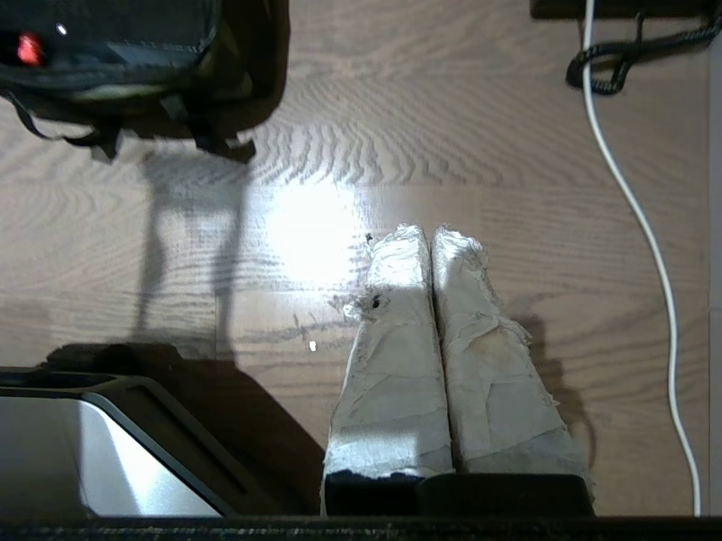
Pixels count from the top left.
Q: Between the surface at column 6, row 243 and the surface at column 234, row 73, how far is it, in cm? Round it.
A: 37 cm or so.
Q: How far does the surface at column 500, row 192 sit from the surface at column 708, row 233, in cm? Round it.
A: Roughly 25 cm in a straight line.
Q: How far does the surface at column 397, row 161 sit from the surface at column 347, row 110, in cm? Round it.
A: It's about 9 cm.
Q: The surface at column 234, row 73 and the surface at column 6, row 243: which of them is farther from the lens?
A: The surface at column 6, row 243 sits farther back.
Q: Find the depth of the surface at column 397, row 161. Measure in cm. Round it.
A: It's about 59 cm away.
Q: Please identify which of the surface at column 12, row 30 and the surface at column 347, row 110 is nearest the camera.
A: The closer one is the surface at column 12, row 30.
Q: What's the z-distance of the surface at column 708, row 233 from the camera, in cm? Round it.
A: I'd estimate 56 cm.
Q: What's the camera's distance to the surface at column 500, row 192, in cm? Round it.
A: Its depth is about 58 cm.
